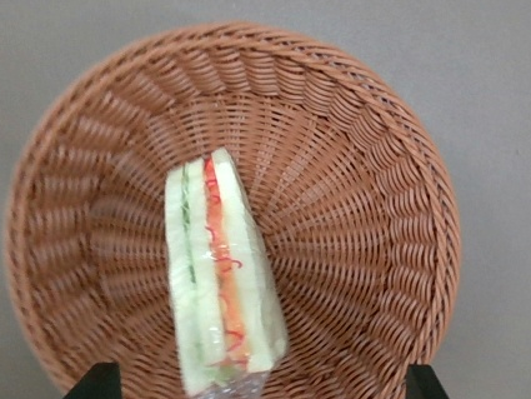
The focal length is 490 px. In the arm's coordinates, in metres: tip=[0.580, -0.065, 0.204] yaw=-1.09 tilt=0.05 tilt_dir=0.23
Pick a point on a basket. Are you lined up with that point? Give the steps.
Basket: pixel (375, 161)
Where the gripper would land: (282, 256)
Gap right in the picture ≈ 0.066 m
Gap up in the picture ≈ 0.068 m
Picture right, in the arm's axes = (cos(yaw), sin(yaw)) = (cos(-1.09), sin(-1.09)) = (0.462, -0.887)
Picture up, in the arm's axes = (-sin(yaw), cos(yaw)) = (0.887, 0.462)
Move = gap right × picture right + gap up × picture up = 0.066 × (0.462, -0.887) + 0.068 × (0.887, 0.462) = (0.091, -0.027) m
Target = tip + move = (0.580, -0.065) + (0.091, -0.027) = (0.671, -0.092) m
Length of the move = √(0.091² + (-0.027)²) = 0.095 m
Lined up (within 0.02 m)? 0.095 ≥ 0.02, so no
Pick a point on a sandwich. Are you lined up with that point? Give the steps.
Sandwich: pixel (219, 279)
Where the gripper would land: (282, 256)
Gap right in the picture ≈ -0.032 m
Gap up in the picture ≈ 0.005 m (measured in the arm's xy plane; from this camera angle, the point appears below the landing spot)
Picture right, in the arm's axes = (cos(yaw), sin(yaw)) = (cos(-1.09), sin(-1.09)) = (0.462, -0.887)
Picture up, in the arm's axes = (-sin(yaw), cos(yaw)) = (0.887, 0.462)
Move = gap right × picture right + gap up × picture up = -0.032 × (0.462, -0.887) + 0.005 × (0.887, 0.462) = (-0.010, 0.031) m
Target = tip + move = (0.580, -0.065) + (-0.010, 0.031) = (0.570, -0.034) m
Length of the move = √((-0.010)² + 0.031²) = 0.033 m
Lined up (within 0.02 m)? 0.033 ≥ 0.02, so no
